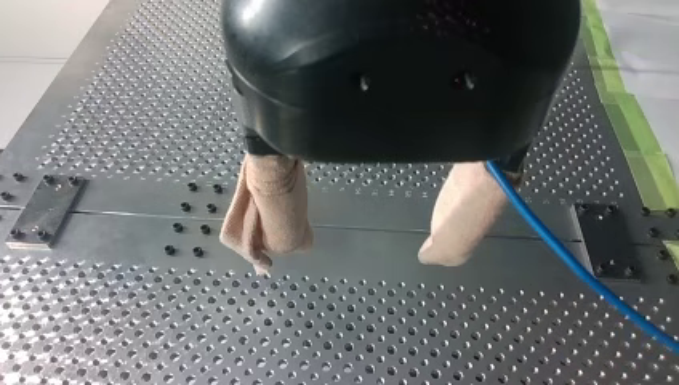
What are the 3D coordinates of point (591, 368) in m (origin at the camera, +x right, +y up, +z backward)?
(0.226, -0.147, -0.448)

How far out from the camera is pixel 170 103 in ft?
2.220

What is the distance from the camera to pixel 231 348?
0.458m

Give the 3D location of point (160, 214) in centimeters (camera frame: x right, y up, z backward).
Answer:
(-20.9, -0.7, -55.4)

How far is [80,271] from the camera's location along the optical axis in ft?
1.659

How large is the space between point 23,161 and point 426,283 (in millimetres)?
512

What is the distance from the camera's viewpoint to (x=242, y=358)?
1.480ft

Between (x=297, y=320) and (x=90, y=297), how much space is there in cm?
20.9

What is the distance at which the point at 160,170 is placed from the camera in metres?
0.596

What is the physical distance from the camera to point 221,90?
0.694 m

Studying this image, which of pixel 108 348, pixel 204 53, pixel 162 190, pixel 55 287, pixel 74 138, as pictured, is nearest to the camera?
pixel 108 348

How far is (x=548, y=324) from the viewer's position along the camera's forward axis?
47.5cm

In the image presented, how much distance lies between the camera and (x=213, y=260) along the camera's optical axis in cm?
51.5

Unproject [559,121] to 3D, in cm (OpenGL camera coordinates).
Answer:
(29.0, 11.7, -65.9)

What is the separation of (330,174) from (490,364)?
281 millimetres

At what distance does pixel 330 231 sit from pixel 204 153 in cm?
20.3

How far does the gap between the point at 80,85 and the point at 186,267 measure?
369 mm

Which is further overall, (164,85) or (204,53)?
(204,53)

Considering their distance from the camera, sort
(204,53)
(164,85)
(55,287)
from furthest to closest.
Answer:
1. (204,53)
2. (164,85)
3. (55,287)

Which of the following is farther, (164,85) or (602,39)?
(602,39)

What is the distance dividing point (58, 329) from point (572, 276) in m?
0.516

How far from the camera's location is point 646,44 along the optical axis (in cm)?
78.0

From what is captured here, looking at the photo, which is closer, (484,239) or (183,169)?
(484,239)
